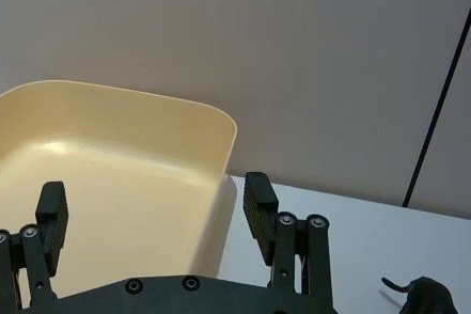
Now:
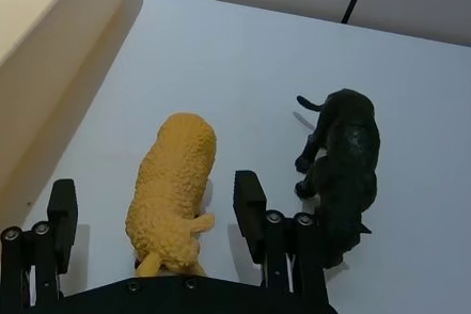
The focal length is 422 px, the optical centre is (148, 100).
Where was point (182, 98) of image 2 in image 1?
hidden
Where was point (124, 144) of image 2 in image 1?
out of view
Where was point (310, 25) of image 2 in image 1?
[377, 209]
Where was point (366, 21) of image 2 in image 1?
[422, 204]
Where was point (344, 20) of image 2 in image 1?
[405, 204]
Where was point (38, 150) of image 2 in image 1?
out of view
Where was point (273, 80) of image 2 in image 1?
[356, 261]
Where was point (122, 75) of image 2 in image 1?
[234, 255]
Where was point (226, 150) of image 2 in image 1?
out of view
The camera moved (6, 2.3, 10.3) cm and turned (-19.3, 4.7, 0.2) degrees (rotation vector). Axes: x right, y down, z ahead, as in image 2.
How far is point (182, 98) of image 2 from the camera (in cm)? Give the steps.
Match in image 1: hidden, so can't triangulate
Depth by eye ≈ 26.7 cm
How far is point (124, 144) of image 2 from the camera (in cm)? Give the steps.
Match in image 1: out of view, so can't triangulate
Depth by eye ≈ 24.0 cm
